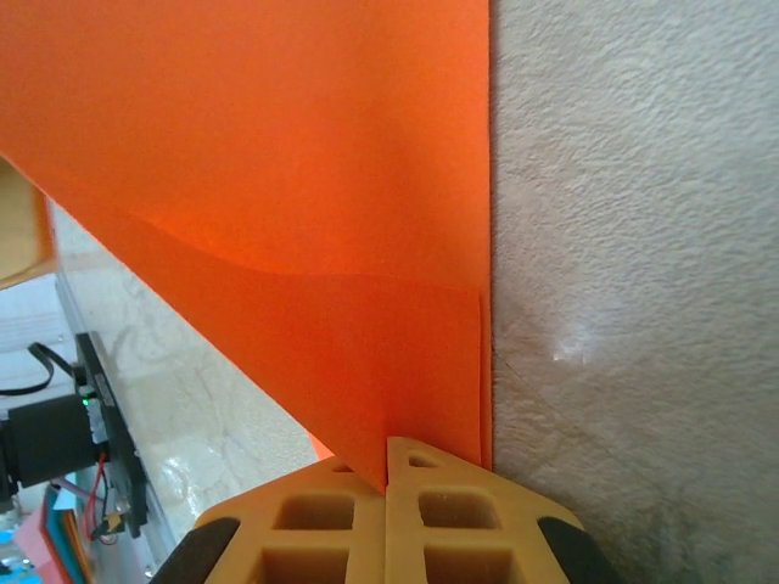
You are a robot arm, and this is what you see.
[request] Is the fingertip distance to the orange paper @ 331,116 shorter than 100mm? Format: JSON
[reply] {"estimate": true}
